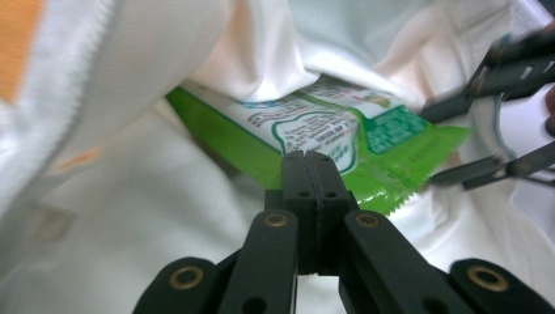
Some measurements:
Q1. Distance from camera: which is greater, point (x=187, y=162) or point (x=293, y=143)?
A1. point (x=187, y=162)

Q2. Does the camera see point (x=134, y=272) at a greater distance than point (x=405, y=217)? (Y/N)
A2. N

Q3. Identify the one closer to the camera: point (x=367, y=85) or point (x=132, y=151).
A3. point (x=132, y=151)

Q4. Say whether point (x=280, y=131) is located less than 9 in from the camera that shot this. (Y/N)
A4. Y

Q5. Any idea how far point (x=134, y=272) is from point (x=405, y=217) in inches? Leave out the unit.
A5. 7.4

